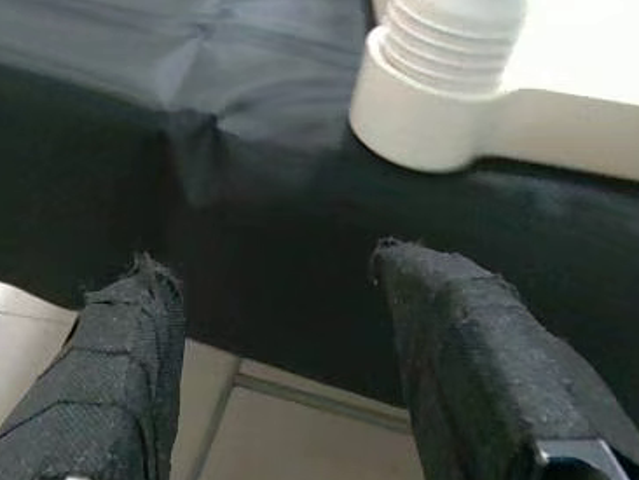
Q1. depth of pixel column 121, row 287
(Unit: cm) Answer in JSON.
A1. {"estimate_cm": 9.0}

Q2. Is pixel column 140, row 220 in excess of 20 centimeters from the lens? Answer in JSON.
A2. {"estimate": true}

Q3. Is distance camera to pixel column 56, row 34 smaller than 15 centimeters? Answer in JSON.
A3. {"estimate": false}

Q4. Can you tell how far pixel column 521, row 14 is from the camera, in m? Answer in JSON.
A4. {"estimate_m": 0.256}

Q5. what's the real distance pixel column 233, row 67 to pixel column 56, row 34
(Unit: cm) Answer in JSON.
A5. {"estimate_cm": 8.3}

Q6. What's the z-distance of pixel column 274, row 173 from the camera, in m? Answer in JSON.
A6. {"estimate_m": 0.283}

